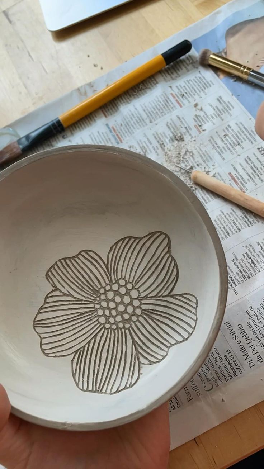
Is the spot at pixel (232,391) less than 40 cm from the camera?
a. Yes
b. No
a
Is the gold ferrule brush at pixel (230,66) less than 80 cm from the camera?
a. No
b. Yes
b
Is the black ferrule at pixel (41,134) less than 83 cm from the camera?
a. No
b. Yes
b
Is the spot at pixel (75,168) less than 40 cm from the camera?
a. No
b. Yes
b
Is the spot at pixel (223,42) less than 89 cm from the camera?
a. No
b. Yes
b
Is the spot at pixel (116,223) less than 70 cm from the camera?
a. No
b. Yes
b
